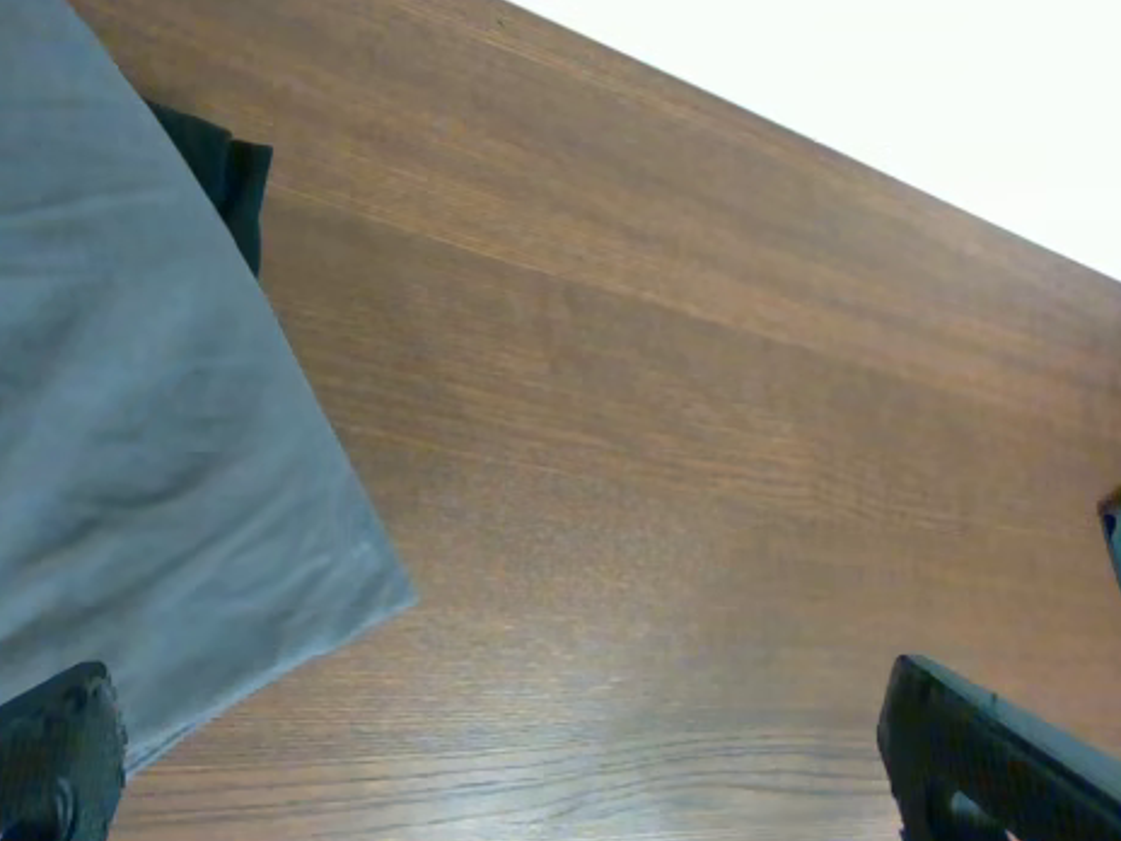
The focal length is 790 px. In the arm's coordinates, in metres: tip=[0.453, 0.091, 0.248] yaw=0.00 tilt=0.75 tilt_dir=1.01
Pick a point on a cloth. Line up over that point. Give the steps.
Cloth: at (47, 486)
Spot straight below the gripper: (261, 609)
Error right in the image ≈ -0.062 m
Error up in the image ≈ 0.036 m
Image right, in the arm's axes = (cos(yaw), sin(yaw)) = (cos(0.00), sin(0.00)) = (1.000, 0.000)
Image up, in the arm's axes = (-sin(yaw), cos(yaw)) = (0.000, 1.000)
Move = error right × image right + error up × image up = -0.062 × (1.000, 0.000) + 0.036 × (0.000, 1.000) = (-0.062, 0.036) m
New position = tip + move = (0.453, 0.091) + (-0.062, 0.036) = (0.391, 0.127) m
Length of the move = √((-0.062)² + 0.036²) = 0.072 m
Lined up before moving (within 0.02 m)? 0.072 ≥ 0.02, so no
